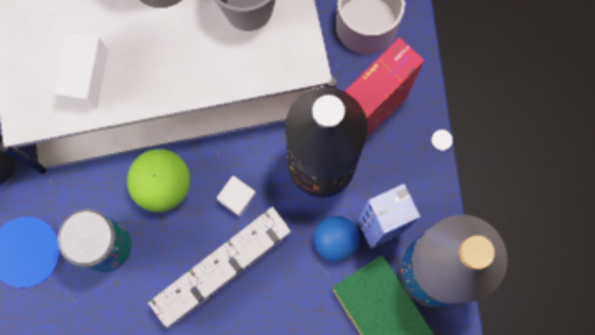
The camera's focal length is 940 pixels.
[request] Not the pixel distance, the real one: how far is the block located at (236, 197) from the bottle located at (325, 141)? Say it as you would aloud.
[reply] twenty-six centimetres
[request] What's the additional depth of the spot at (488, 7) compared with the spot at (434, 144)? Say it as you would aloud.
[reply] eighty-eight centimetres
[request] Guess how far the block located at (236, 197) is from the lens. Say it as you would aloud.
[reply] one hundred nineteen centimetres
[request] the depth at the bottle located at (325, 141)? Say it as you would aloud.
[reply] ninety-six centimetres
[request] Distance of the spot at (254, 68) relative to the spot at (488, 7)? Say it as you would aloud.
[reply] one hundred seventeen centimetres
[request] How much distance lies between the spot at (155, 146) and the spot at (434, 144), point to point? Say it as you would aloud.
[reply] thirty-six centimetres
